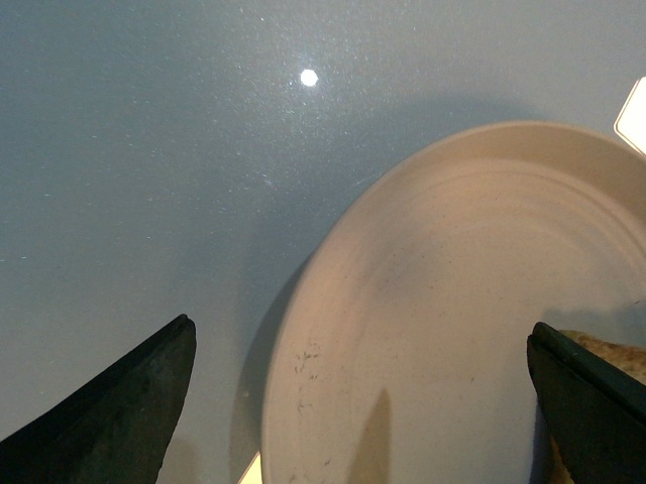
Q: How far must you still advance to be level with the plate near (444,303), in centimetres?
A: around 5.2 cm
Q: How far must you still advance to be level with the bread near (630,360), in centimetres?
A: around 3.6 cm
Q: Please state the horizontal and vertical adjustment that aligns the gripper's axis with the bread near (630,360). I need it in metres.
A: right by 0.112 m, down by 0.047 m
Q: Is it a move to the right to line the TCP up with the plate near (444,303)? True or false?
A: true
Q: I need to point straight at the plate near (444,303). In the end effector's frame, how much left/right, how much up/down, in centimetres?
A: right by 4.1 cm, down by 3.1 cm
